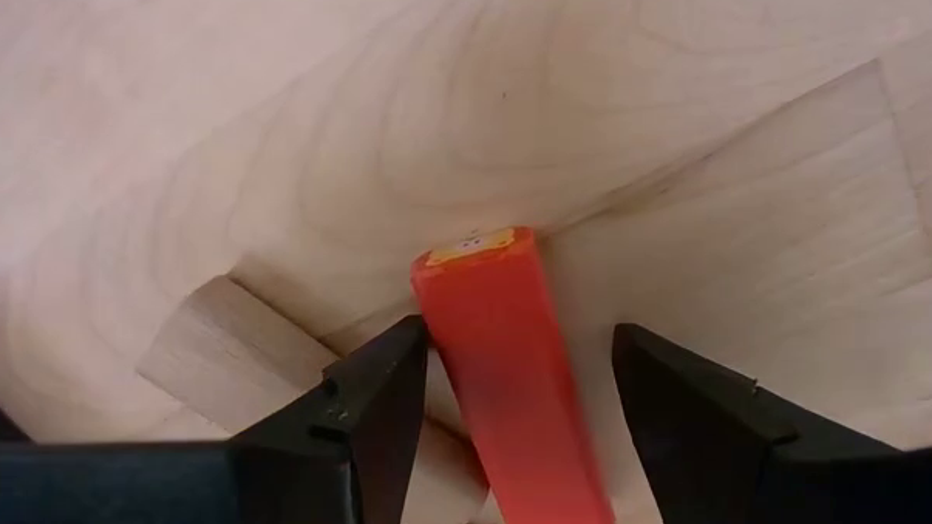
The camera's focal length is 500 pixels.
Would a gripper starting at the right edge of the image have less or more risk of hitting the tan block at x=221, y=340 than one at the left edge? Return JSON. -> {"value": "less"}
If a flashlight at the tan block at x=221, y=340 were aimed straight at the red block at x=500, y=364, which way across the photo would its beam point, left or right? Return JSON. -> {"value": "right"}
